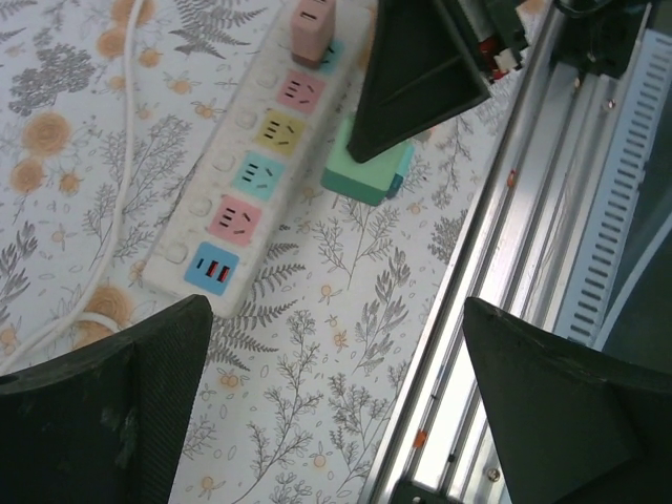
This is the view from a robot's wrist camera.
1. Left or right: which way must the jaws travel to line up with the pink plug at (313, 26)?
A: left B: right
A
2. The gripper tips — how far from the metal rail at (504, 240)?
A: 27 cm B: 45 cm
A
3. How far the fingers are from the power strip at (225, 156)?
A: 76 cm B: 23 cm C: 13 cm D: 42 cm
B
4. What's the depth of the flowered cloth at (347, 315) in this frame?
A: 35 cm B: 18 cm
A
5. Camera view: the flowered cloth at (347, 315) left or right of the gripper?
A: left B: right
B
